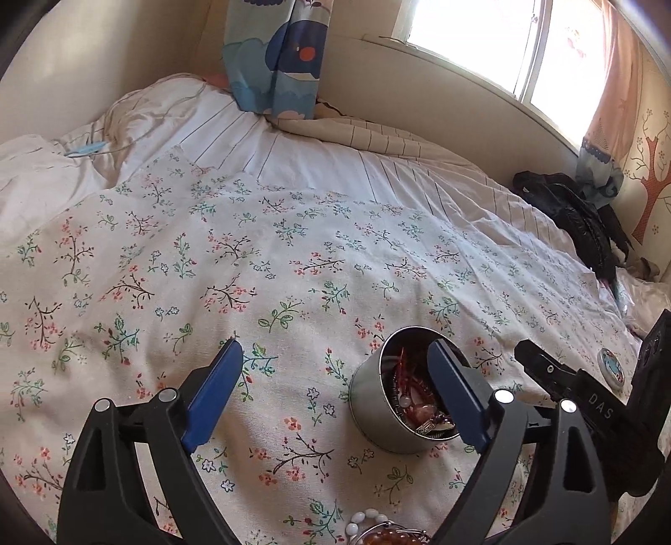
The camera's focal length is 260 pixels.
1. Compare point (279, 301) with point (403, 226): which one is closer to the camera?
Point (279, 301).
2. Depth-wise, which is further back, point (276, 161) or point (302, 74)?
Point (302, 74).
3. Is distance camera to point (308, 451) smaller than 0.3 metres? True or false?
True.
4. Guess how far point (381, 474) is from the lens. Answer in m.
0.146 metres.
